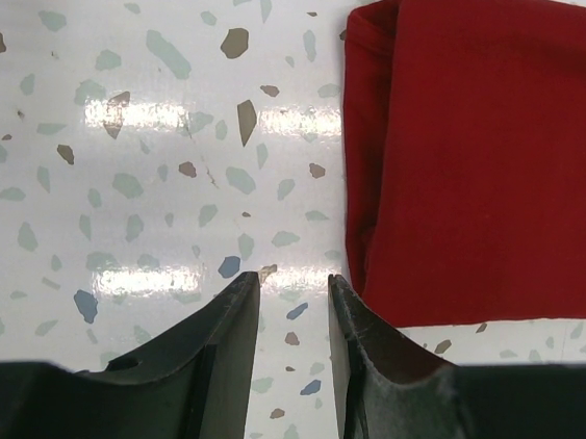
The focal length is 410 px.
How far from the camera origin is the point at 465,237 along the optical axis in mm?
256

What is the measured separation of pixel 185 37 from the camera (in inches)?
9.18

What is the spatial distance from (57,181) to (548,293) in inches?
12.89

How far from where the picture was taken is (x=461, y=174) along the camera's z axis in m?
0.249

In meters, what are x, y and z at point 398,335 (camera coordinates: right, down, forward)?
(0.023, 0.026, 0.088)

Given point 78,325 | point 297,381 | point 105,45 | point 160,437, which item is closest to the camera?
point 160,437

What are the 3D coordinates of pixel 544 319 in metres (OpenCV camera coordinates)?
(0.191, 0.076, 0.296)

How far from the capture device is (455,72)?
240mm

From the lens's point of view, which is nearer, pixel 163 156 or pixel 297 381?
pixel 163 156

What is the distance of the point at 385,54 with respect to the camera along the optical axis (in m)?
0.239

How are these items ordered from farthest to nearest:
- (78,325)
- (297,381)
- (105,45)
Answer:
(297,381) → (78,325) → (105,45)

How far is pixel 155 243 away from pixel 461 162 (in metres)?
0.196

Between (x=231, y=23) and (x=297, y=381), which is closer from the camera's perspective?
(x=231, y=23)

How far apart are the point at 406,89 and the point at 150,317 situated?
0.211 metres

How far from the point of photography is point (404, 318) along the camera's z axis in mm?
264

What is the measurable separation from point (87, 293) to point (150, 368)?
8.29 inches

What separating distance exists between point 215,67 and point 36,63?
0.096 metres

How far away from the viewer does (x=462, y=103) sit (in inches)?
9.58

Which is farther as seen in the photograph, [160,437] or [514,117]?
[514,117]

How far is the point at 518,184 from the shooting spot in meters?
0.257

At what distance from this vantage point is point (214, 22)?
23.3 cm

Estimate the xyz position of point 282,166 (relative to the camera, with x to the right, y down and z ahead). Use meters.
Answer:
(-0.006, -0.033, 0.253)

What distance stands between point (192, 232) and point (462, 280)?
0.580 feet
